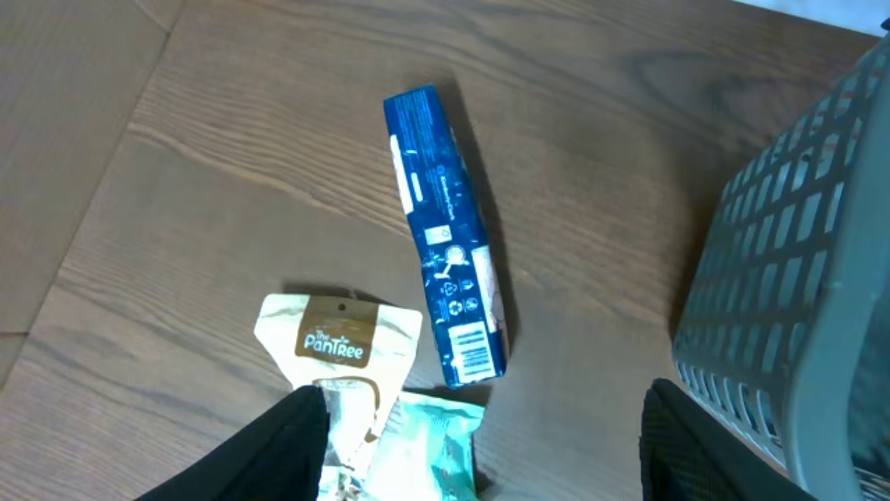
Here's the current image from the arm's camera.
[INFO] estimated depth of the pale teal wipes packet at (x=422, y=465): 395 millimeters.
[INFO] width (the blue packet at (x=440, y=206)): 61 millimeters.
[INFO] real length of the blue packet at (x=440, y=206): 264 millimeters.
